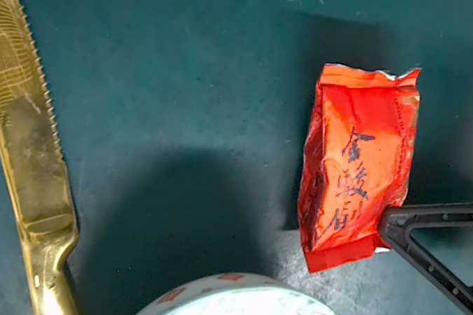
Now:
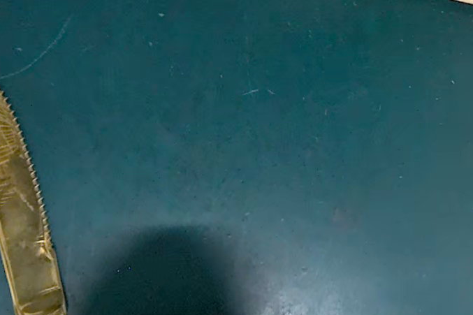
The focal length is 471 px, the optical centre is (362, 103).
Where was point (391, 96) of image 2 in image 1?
[455, 22]
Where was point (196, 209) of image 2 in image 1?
[229, 131]
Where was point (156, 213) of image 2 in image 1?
[184, 131]
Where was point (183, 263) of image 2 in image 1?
[212, 191]
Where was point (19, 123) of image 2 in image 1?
[23, 5]
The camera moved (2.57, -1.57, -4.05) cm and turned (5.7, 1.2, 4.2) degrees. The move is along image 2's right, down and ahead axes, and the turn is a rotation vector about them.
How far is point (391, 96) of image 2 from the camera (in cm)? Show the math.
Same point in image 1: (455, 22)
Lens distortion: small, but non-square pixels can throw off triangulation
Estimated depth ~ 31.2 cm
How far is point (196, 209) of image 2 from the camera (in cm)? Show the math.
Same point in image 1: (229, 131)
Lens distortion: small, but non-square pixels can throw off triangulation
Estimated depth ~ 25.2 cm
